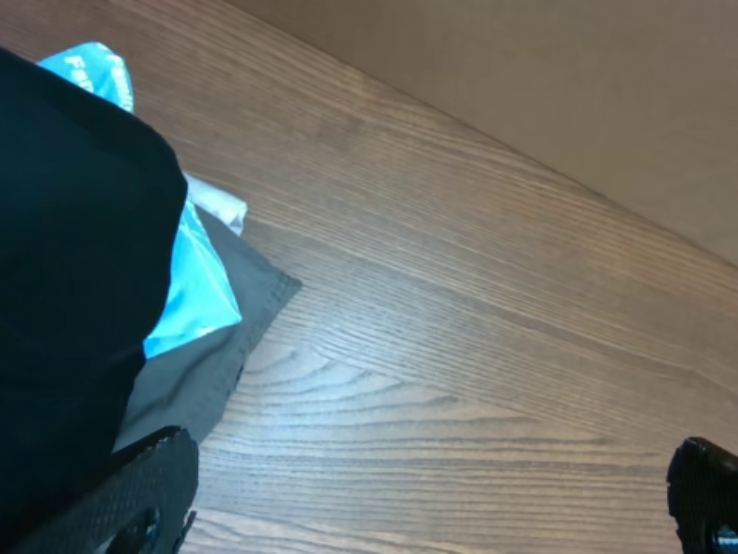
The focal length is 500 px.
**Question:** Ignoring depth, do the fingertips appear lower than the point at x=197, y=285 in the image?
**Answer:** Yes.

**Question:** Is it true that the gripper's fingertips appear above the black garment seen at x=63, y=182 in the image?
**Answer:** No.

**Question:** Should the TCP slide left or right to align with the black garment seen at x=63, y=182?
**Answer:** Left!

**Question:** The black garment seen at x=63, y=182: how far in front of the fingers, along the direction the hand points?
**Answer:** About 15 cm along the axis.

